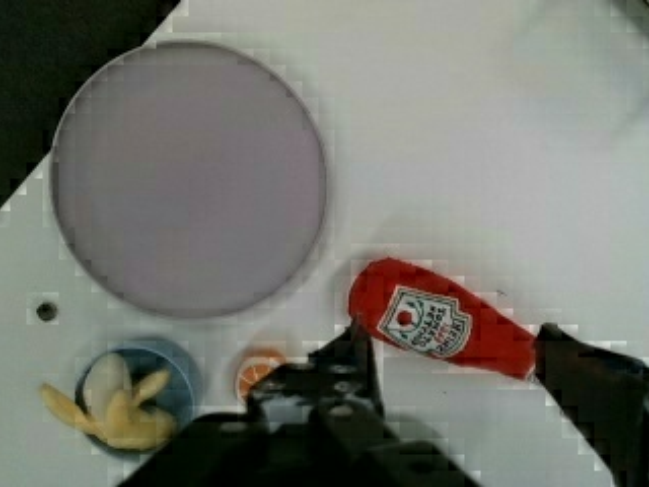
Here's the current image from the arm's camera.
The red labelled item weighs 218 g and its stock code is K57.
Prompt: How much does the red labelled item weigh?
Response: 218 g

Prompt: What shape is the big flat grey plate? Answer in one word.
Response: Round

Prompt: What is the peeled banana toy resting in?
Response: A small blue bowl

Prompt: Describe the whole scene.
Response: A black gripper reaches over a white tabletop towards a red item with a printed label. A large grey plate lies at the upper left, and below it are a blue bowl holding a yellow and white banana-like item and a small orange slice. The upper left corner beyond the table is dark.

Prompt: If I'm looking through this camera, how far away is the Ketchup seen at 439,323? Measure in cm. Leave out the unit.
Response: 53.3

